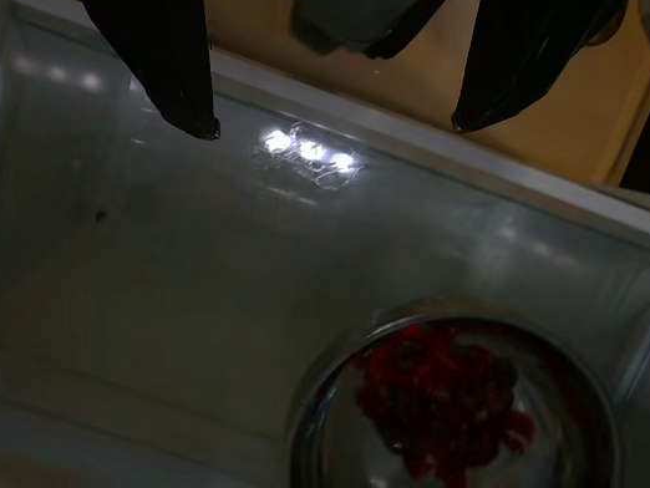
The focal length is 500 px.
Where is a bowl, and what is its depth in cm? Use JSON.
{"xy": [452, 402], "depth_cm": 30.9}
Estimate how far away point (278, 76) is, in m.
0.308
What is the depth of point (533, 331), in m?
0.254
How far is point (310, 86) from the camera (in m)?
0.307
